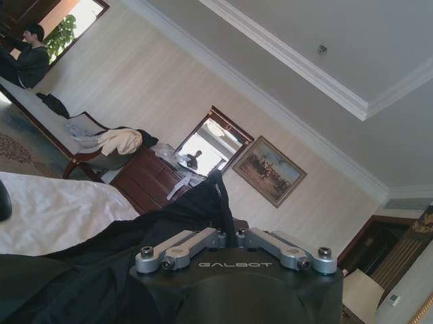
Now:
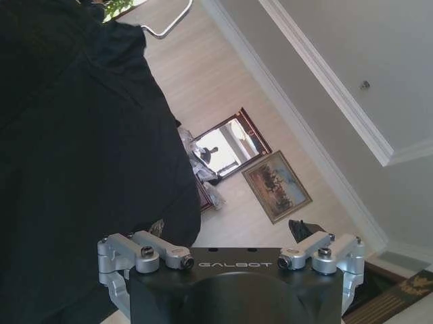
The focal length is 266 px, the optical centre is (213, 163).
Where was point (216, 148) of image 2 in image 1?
[200, 152]
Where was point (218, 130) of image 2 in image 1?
[196, 134]
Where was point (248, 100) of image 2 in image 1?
[216, 96]
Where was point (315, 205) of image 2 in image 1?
[311, 177]
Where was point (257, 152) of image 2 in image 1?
[240, 144]
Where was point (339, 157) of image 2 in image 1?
[319, 124]
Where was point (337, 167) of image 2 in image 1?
[320, 135]
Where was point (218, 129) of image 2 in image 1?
[196, 133]
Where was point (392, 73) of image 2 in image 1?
[344, 31]
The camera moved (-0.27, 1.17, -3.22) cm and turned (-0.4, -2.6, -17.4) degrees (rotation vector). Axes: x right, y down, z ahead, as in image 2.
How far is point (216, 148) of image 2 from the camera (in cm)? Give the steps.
Same point in image 1: (200, 152)
Lens distortion: small
With the camera's turn undone = (200, 152) rotated by (0.4, 2.6, 17.4) degrees = (216, 149)
Disparity in y = 149 - 148 = 1 px, too small to triangulate
Estimated depth ~ 369.9 cm
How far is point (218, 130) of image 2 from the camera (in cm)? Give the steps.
Same point in image 1: (196, 134)
Lens distortion: small
With the camera's turn undone = (196, 134) rotated by (0.4, 2.6, 17.4) degrees = (218, 130)
Disparity in x = 218 - 218 = 0 px, too small to triangulate
Estimated depth ~ 373.5 cm
